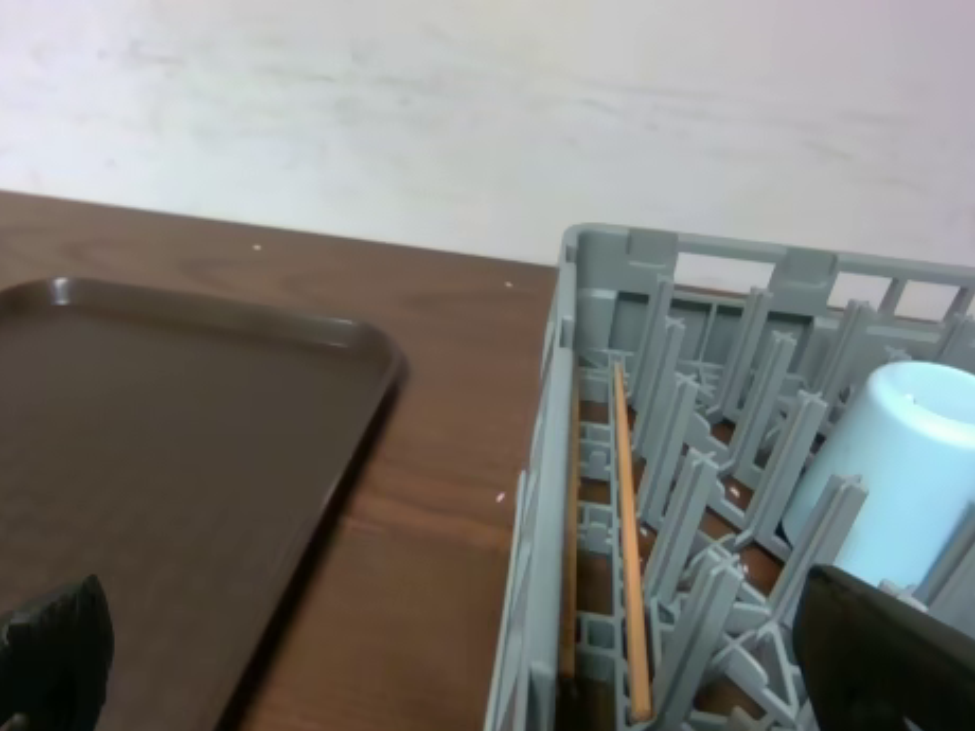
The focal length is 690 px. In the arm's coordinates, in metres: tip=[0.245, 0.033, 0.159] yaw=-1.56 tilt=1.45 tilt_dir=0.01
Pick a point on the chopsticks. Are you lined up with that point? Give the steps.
Chopsticks: pixel (628, 528)
Spot straight below the gripper: below the image
Gap right in the image ≈ 0.087 m
Gap up in the image ≈ 0.174 m
Image right, in the arm's axes = (cos(yaw), sin(yaw)) = (cos(-1.56), sin(-1.56)) = (0.011, -1.000)
Image up, in the arm's axes = (-sin(yaw), cos(yaw)) = (1.000, 0.011)
Move = gap right × image right + gap up × image up = 0.087 × (0.011, -1.000) + 0.174 × (1.000, 0.011) = (0.175, -0.085) m
Target = tip + move = (0.245, 0.033) + (0.175, -0.085) = (0.420, -0.052) m
Distance to move = √(0.175² + (-0.085)²) = 0.195 m
Lined up (within 0.02 m)? 0.195 ≥ 0.02, so no
